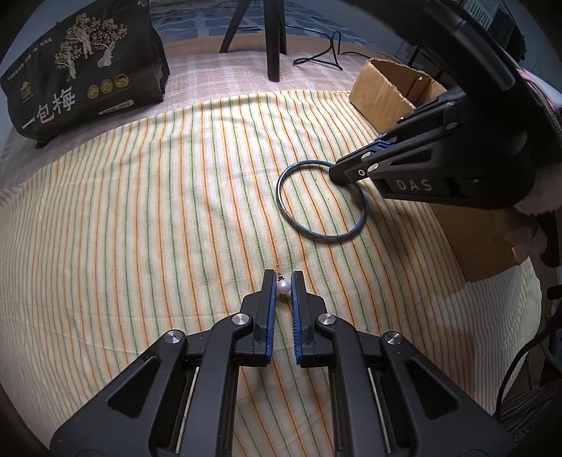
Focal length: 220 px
quick q: pixel (435,177) farther from cam than pixel (216,274)?
nope
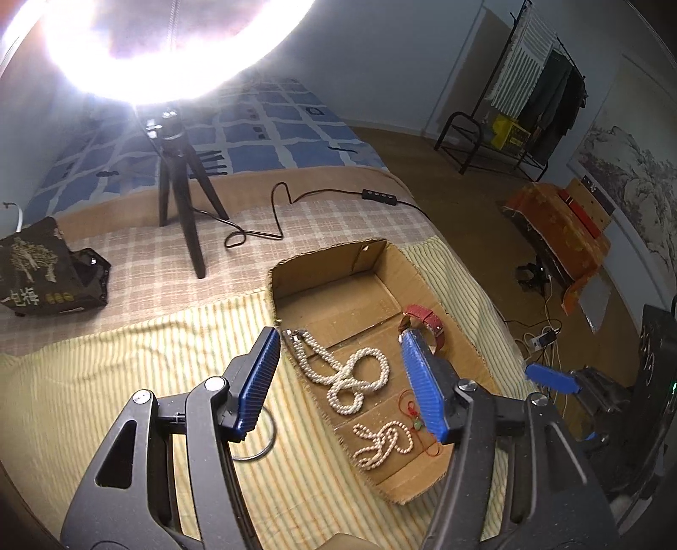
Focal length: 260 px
quick q: pixel (213,402) farther from cam than pixel (243,284)?
nope
